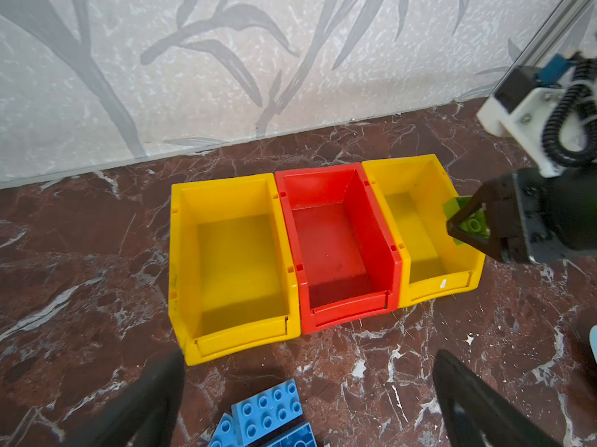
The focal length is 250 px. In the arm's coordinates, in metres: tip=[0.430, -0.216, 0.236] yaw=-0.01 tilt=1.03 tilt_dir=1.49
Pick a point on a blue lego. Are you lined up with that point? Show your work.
Blue lego: pixel (273, 407)
Spot straight below the gripper: (284, 382)
Gap right in the image: about -0.010 m
Gap up in the image: about -0.019 m
Image right, in the arm's axes = (cos(yaw), sin(yaw)) = (cos(-0.01), sin(-0.01)) = (1.000, -0.010)
Image up, in the arm's axes = (-sin(yaw), cos(yaw)) = (0.010, 1.000)
Move = gap right * image right + gap up * image up = -0.010 * (1.000, -0.010) + (-0.019) * (0.010, 1.000) = (-0.010, -0.019) m
New position = tip + move = (0.430, -0.216) + (-0.010, -0.019) = (0.420, -0.235) m
Distance to move = sqrt((-0.010)^2 + (-0.019)^2) = 0.021 m
Lined up (within 0.02 m)? 0.021 >= 0.02, so no
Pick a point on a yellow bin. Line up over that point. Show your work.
Yellow bin: pixel (233, 301)
Spot straight below the gripper: (284, 382)
Gap right in the image: about -0.065 m
Gap up in the image: about 0.082 m
Image right, in the arm's axes = (cos(yaw), sin(yaw)) = (cos(-0.01), sin(-0.01)) = (1.000, -0.010)
Image up, in the arm's axes = (-sin(yaw), cos(yaw)) = (0.010, 1.000)
Move = gap right * image right + gap up * image up = -0.065 * (1.000, -0.010) + 0.082 * (0.010, 1.000) = (-0.064, 0.083) m
New position = tip + move = (0.430, -0.216) + (-0.064, 0.083) = (0.366, -0.133) m
Distance to move = sqrt((-0.064)^2 + 0.083^2) = 0.105 m
Lined up before moving (within 0.02 m)? 0.105 >= 0.02, so no
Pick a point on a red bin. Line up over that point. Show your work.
Red bin: pixel (345, 255)
Spot straight below the gripper: (284, 382)
Gap right in the image: about 0.083 m
Gap up in the image: about 0.146 m
Image right, in the arm's axes = (cos(yaw), sin(yaw)) = (cos(-0.01), sin(-0.01)) = (1.000, -0.010)
Image up, in the arm's axes = (-sin(yaw), cos(yaw)) = (0.010, 1.000)
Move = gap right * image right + gap up * image up = 0.083 * (1.000, -0.010) + 0.146 * (0.010, 1.000) = (0.084, 0.145) m
New position = tip + move = (0.430, -0.216) + (0.084, 0.145) = (0.514, -0.071) m
Distance to move = sqrt(0.084^2 + 0.145^2) = 0.168 m
Lined up before moving (within 0.02 m)? 0.168 >= 0.02, so no
